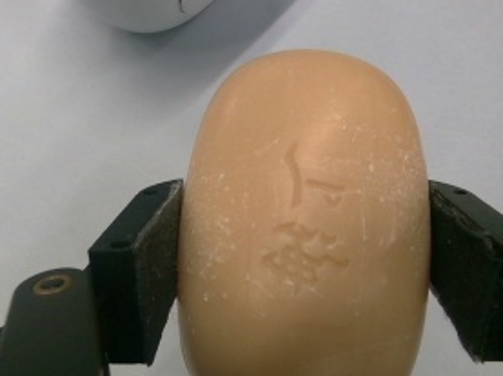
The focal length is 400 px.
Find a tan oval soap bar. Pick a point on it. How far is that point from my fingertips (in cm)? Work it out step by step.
Where the fingertips would meet: at (293, 201), depth ≈ 10.8 cm
Tan oval soap bar: at (305, 231), depth ≈ 7.4 cm
Forward = object depth - fingertip depth = 7.4 - 10.8 = -3.4 cm
Right of the fingertips ≈ 0.1 cm
Down from the fingertips ≈ 0.7 cm
Total distance = sqrt(forward^2 + right^2 + down^2) = sqrt((-3.4)^2 + 0.1^2 + 0.7^2) = 3.5 cm
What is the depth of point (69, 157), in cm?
18.5
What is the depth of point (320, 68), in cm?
8.5
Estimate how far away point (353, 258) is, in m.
0.075
